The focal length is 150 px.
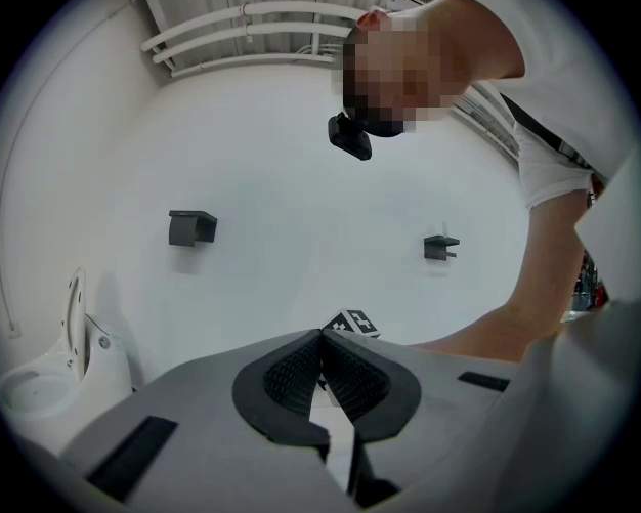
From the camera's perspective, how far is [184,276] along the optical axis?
0.55 m

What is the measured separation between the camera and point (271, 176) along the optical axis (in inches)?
25.32

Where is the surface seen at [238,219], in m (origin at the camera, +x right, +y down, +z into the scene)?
(-0.356, -0.159, 0.605)

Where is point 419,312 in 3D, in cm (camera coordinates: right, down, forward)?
(49.9, 28.6, 67.7)

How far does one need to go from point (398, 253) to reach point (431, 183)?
0.55 m

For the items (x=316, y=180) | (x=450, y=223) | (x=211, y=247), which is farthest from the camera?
(x=450, y=223)

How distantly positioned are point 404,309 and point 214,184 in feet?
3.58

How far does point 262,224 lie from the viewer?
2.025 ft

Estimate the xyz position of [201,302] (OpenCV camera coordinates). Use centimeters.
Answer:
(-51.3, 20.2, 54.9)

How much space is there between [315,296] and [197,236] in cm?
58.1

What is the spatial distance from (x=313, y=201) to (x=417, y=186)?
619 mm

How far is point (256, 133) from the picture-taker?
0.66 m

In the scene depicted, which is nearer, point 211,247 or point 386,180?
point 211,247

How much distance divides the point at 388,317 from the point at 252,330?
600 millimetres

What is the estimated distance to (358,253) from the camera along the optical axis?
2.171 ft

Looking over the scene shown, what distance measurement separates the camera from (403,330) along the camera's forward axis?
655 millimetres

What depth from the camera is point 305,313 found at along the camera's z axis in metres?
0.60

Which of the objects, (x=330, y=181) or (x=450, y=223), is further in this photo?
(x=450, y=223)

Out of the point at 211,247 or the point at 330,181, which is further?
the point at 330,181

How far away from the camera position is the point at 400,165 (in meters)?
0.76

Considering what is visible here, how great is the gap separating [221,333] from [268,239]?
0.46 meters

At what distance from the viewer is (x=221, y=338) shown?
54.6cm

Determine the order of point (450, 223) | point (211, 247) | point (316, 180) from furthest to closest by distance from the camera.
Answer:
point (450, 223) > point (316, 180) > point (211, 247)
